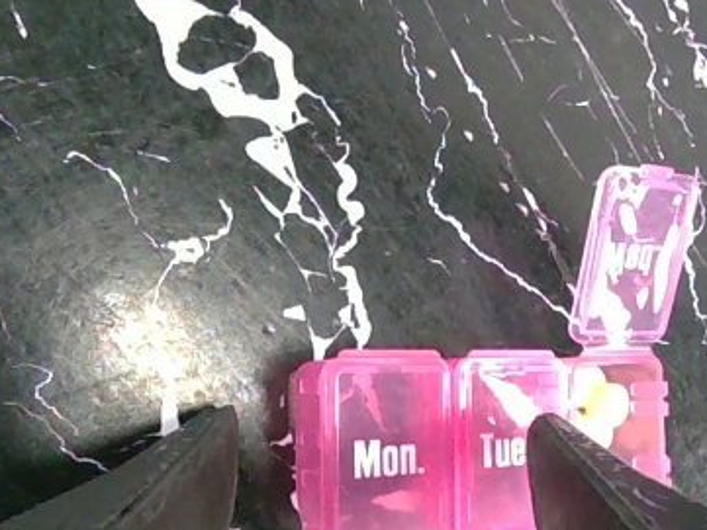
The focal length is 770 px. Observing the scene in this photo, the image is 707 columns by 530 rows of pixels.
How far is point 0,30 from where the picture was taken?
0.478 ft

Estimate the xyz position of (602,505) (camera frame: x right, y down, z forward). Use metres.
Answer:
(0.033, 0.032, 0.097)

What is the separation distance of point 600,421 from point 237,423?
0.257 feet

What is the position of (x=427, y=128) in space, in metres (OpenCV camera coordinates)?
(0.017, -0.031, 0.180)

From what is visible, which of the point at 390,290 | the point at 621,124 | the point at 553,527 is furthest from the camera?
the point at 621,124

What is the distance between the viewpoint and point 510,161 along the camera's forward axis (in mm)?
188

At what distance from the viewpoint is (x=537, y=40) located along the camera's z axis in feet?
0.64

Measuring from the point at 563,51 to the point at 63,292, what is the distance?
0.14 meters

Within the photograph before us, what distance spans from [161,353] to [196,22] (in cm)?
6.8

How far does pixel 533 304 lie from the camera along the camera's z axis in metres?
0.19

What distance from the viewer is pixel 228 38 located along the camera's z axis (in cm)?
16.3

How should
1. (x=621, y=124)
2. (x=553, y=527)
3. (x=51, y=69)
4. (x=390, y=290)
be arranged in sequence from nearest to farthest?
(x=553, y=527)
(x=51, y=69)
(x=390, y=290)
(x=621, y=124)

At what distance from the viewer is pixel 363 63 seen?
0.17 metres

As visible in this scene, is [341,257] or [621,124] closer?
[341,257]

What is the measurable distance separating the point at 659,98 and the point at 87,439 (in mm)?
170

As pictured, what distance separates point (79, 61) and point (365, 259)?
0.225 feet

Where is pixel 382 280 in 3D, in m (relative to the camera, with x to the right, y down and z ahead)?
(0.007, 0.004, 0.170)

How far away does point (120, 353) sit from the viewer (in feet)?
0.48

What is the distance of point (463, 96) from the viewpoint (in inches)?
7.28

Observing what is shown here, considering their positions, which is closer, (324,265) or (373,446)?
(373,446)

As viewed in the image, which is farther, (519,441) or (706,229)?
(706,229)

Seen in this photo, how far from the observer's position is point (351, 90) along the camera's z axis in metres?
0.17
